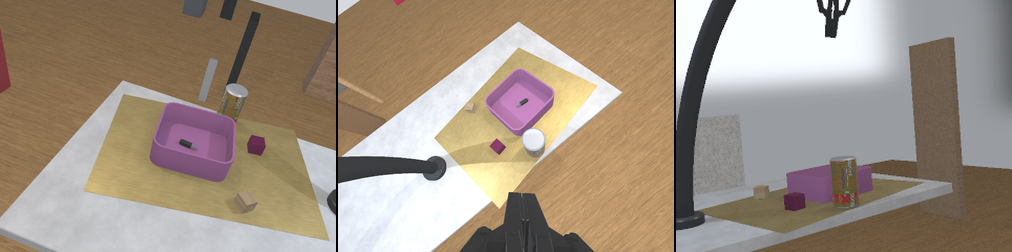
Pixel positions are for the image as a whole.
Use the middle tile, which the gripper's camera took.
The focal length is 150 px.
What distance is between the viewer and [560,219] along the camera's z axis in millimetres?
1093

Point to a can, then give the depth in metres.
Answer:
[533,142], 0.422 metres

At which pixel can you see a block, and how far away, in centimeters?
(497, 146), 53.0 centimeters

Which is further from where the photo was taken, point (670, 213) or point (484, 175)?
point (670, 213)

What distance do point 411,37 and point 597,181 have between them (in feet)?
9.544

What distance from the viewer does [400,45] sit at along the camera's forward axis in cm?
224.8

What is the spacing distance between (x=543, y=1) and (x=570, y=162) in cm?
196.7

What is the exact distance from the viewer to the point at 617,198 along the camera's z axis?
106.1 centimetres

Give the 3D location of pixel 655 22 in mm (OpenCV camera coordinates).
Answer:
(1430, -993, 1472)

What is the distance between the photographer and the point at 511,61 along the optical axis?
27.47 inches

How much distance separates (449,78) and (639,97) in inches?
57.58

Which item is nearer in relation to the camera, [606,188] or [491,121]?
[491,121]

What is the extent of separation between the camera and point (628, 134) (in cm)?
118.5

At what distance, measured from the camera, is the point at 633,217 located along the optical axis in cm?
101.0

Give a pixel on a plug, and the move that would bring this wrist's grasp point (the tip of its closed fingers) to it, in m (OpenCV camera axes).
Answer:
[522,102], offset (0.051, -0.157, 0.466)

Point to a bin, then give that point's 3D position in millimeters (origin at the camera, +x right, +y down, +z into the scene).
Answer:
(516, 93), at (42, -132, 628)

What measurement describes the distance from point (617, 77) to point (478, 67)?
1.292m

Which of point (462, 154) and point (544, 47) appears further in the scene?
point (544, 47)

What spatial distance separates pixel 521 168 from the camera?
52.4cm

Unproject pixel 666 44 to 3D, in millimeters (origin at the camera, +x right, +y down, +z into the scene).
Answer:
(1431, -728, 1372)

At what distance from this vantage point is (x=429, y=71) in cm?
192.8
